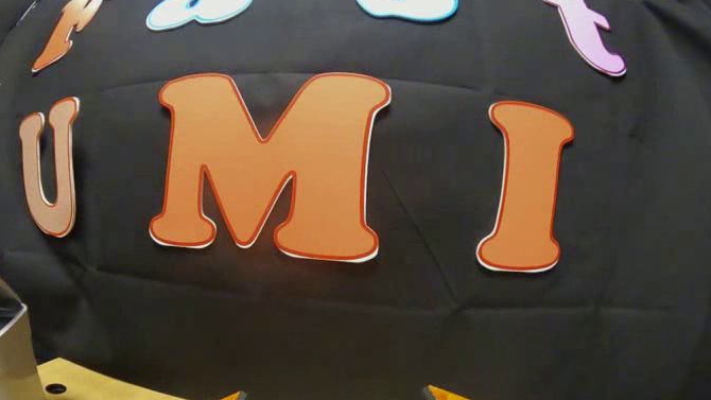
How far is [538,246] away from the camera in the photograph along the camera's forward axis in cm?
46.3

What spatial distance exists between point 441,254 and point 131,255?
491 millimetres

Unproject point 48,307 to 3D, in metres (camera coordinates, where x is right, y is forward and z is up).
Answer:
(-0.649, 0.465, -0.229)

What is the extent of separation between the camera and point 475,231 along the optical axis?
46.6 cm

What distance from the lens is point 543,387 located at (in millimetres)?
461

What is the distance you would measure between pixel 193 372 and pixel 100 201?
388 millimetres

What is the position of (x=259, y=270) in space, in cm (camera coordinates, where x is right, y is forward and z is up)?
(-13.7, 46.3, -11.2)

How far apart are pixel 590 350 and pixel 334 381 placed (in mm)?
475

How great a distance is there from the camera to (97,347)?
1.556 feet

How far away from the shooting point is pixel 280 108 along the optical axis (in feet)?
1.557

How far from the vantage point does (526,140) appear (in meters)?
0.477

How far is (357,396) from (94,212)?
1.915ft

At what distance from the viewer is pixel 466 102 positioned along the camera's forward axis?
1.584 feet

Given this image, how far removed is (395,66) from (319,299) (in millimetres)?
414

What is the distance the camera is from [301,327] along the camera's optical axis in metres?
0.465

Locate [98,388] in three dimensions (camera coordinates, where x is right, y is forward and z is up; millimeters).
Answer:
(-518, 435, -415)

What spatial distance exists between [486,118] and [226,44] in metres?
0.443

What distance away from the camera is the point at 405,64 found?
1.611 feet
